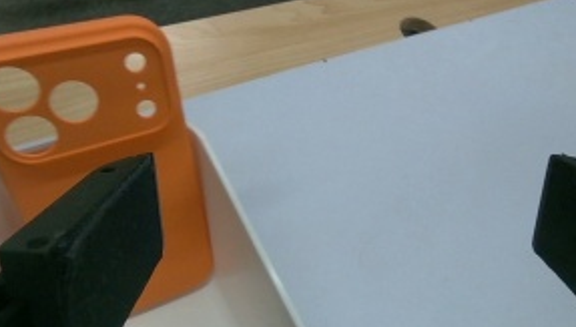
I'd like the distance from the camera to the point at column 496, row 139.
384 mm
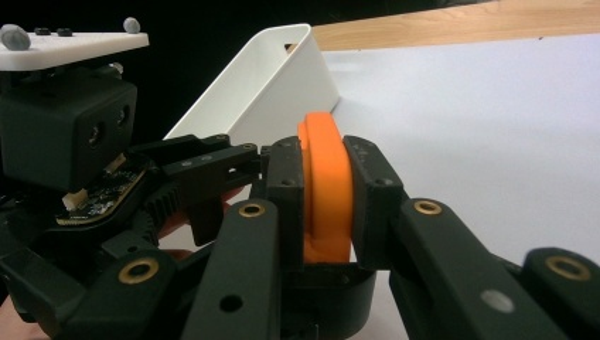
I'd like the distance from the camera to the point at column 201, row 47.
768 mm
